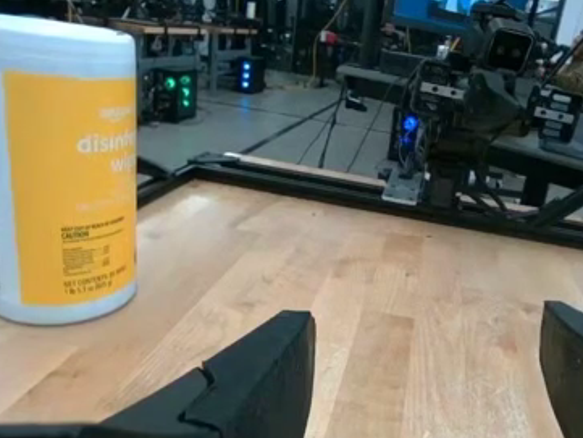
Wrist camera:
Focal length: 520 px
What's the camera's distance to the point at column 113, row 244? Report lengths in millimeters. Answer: 431
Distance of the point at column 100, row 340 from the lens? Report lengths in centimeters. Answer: 41.5
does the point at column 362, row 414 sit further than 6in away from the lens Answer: yes
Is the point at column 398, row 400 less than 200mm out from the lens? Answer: no
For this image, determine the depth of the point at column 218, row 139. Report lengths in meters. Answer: 3.521
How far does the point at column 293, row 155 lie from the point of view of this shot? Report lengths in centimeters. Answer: 331.5
